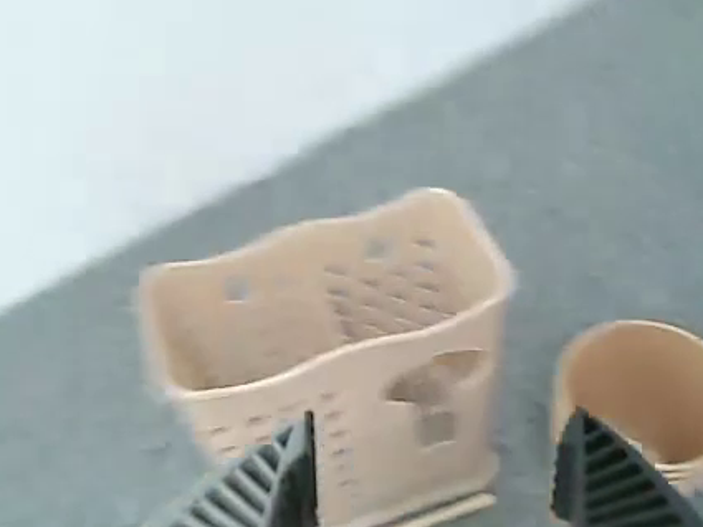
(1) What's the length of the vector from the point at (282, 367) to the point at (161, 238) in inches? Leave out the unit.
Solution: 8.7
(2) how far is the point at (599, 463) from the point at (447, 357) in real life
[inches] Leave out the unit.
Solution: 8.2
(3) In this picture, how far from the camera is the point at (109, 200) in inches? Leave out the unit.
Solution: 21.6
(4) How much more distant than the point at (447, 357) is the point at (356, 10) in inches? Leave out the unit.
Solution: 10.8
